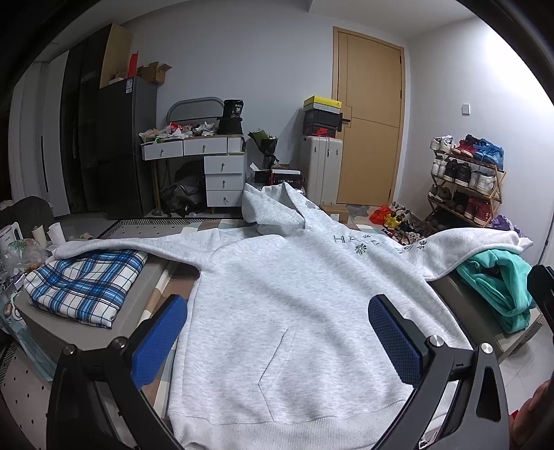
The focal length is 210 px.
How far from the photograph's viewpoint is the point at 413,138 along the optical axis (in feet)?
6.139

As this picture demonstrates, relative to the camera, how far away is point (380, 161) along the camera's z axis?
6.960 ft

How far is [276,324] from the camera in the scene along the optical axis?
0.309 metres

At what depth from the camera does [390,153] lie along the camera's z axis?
2067 mm

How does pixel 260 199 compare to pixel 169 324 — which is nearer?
pixel 169 324

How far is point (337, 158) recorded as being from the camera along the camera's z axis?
1.551 meters

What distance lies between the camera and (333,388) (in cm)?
20.5

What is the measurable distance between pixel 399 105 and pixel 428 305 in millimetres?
2445

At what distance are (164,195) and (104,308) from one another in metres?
1.767

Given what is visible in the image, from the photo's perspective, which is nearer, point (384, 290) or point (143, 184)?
point (384, 290)

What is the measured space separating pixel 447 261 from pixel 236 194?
158.5 cm

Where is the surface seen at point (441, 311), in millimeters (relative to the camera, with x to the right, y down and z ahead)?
(311, 143, 293)

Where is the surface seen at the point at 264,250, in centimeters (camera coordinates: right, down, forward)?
(-3.0, 3.5, 48.9)

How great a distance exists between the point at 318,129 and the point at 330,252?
4.635 ft

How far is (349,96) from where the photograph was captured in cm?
177.2

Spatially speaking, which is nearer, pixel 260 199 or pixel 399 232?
pixel 260 199

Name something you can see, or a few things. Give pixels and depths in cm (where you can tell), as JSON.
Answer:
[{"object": "white drawer desk", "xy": [211, 166], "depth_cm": 158.5}, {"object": "pale suitcase", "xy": [320, 170], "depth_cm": 159.4}, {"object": "folded blue plaid cloth", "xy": [87, 287]}, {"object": "grey hoodie", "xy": [294, 298], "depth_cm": 36.0}, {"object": "dark fridge", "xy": [125, 145], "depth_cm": 136.2}, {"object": "wooden door", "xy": [374, 114], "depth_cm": 185.8}]

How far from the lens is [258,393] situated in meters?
0.199
